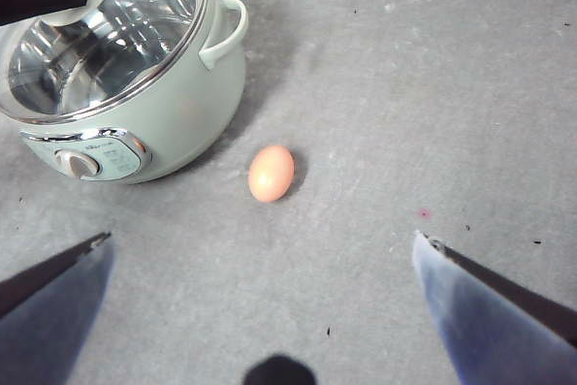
Which sideways error, left or right from the camera's view, does the lid have when the gripper is the reference? Format: JSON
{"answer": "left"}

If someone looks at a mirrored copy of this photo, which side, left or right, should they search for the lid? Format: JSON
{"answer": "right"}

